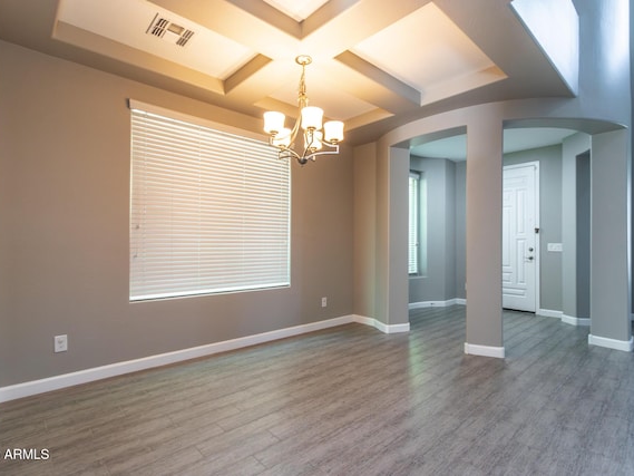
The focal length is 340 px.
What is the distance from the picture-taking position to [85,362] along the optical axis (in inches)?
113

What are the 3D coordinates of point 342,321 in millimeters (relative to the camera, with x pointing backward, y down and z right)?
(-4851, 1199, 376)

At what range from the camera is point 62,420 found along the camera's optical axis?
2.28 metres

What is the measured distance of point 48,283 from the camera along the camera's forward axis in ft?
8.87

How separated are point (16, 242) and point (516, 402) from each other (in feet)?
12.8

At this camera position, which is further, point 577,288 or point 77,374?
point 577,288

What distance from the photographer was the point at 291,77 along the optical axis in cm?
308

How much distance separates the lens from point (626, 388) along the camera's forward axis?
8.81ft

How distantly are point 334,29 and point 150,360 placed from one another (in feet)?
10.4

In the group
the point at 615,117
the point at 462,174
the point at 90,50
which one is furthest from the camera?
the point at 462,174

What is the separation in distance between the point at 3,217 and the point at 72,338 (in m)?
1.05

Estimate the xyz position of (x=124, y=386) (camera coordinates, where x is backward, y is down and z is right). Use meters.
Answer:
(-2.80, 1.21, -1.56)

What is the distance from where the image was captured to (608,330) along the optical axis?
12.0 feet

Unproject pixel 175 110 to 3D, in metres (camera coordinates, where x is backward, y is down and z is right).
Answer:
(-3.33, -1.24, -1.37)

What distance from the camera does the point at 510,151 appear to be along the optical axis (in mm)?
5711

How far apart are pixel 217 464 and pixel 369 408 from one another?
1074mm

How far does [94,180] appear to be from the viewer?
9.56 feet

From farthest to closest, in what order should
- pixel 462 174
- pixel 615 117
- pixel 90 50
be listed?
pixel 462 174 → pixel 615 117 → pixel 90 50

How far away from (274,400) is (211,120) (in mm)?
2761

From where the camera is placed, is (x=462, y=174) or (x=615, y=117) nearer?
(x=615, y=117)

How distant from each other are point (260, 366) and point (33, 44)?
314cm

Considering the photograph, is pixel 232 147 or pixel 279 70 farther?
pixel 232 147

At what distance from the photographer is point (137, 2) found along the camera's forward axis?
2.29 m
